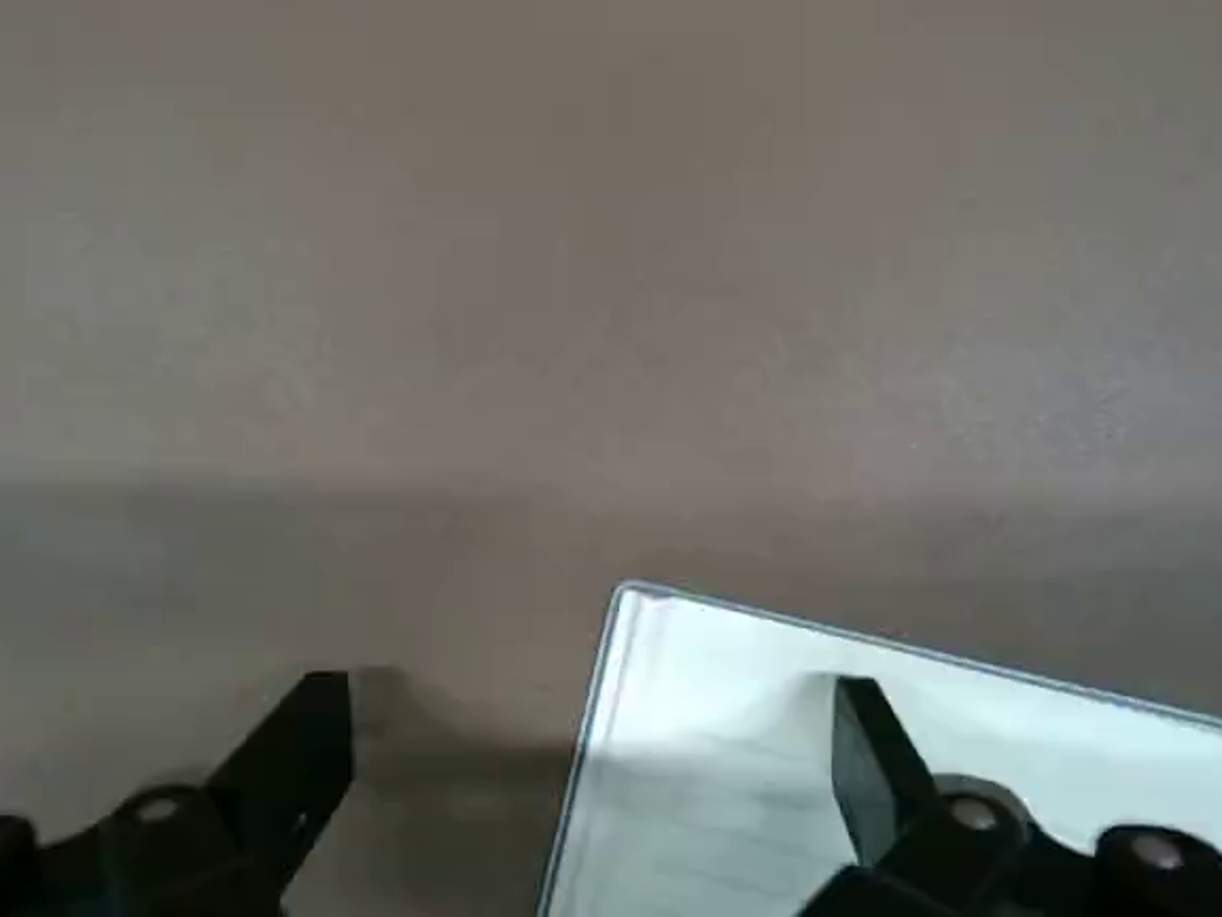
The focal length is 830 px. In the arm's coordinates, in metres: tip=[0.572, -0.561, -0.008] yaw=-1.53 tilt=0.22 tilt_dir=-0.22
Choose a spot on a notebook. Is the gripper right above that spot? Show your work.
Notebook: at (701, 805)
Spot straight below the gripper: (596, 686)
Offset right in the image: about 0.018 m
Offset up in the image: about -0.018 m
Image right, in the arm's axes = (cos(yaw), sin(yaw)) = (cos(-1.53), sin(-1.53)) = (0.041, -0.999)
Image up, in the arm's axes = (-sin(yaw), cos(yaw)) = (0.999, 0.041)
Move = offset right * image right + offset up * image up = 0.018 * (0.041, -0.999) + (-0.018) * (0.999, 0.041) = (-0.017, -0.019) m
Target = tip + move = (0.572, -0.561) + (-0.017, -0.019) = (0.555, -0.580) m
Distance to move = sqrt((-0.017)^2 + (-0.019)^2) = 0.025 m
Lined up (within 0.02 m)? 0.025 >= 0.02, so no
